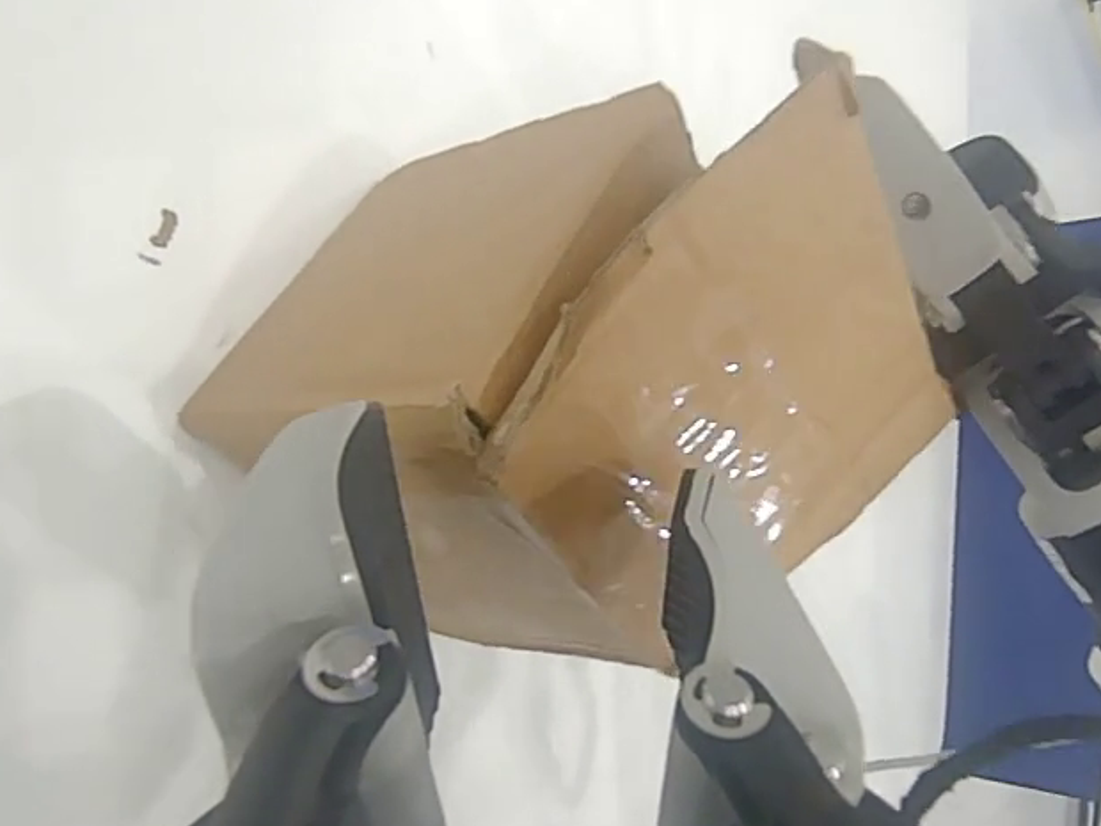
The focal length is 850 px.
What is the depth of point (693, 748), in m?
0.086
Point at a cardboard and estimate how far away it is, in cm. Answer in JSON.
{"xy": [565, 311], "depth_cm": 13.7}
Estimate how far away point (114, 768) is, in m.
0.156
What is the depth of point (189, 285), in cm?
16.7
